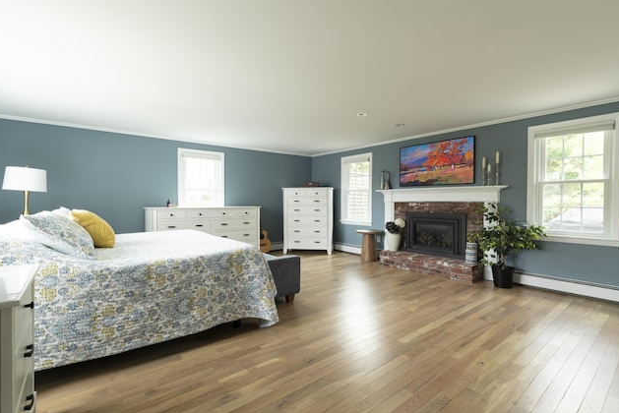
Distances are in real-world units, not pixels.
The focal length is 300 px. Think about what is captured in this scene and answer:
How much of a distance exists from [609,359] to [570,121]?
9.01ft

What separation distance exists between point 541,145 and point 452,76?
6.85 feet

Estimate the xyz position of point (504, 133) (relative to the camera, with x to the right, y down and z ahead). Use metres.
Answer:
(2.67, -1.00, 4.16)

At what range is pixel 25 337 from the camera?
1.18 meters

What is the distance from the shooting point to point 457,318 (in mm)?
2830

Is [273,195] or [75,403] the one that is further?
[273,195]

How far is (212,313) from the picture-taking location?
93.2 inches

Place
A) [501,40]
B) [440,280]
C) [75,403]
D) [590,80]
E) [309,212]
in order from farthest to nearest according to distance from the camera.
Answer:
[309,212] → [440,280] → [590,80] → [501,40] → [75,403]

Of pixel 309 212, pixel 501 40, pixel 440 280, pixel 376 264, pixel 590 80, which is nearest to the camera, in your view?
pixel 501 40

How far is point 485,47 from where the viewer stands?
7.23 feet

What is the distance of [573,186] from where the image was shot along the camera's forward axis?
3647mm

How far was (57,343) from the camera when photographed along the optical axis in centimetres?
178

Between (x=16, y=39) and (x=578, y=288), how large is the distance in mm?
5775

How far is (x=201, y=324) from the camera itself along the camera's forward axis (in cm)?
231

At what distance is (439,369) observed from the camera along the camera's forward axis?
77.5 inches

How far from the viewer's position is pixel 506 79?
2.77 m

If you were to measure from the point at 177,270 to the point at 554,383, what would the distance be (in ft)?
8.32

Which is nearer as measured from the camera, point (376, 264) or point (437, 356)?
point (437, 356)

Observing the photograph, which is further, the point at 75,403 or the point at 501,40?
the point at 501,40

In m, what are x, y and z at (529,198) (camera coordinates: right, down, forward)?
(2.84, -0.11, 3.91)

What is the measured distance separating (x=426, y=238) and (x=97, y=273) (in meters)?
4.57

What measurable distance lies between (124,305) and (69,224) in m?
0.91

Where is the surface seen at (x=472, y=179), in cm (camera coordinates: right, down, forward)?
(242, -40, 450)
